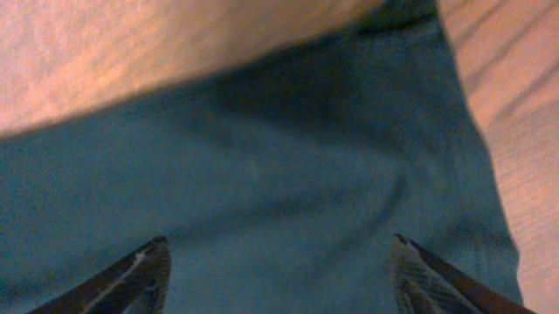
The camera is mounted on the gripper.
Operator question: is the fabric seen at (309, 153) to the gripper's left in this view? No.
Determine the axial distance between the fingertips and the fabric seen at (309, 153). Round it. Approximately 0.07 metres.
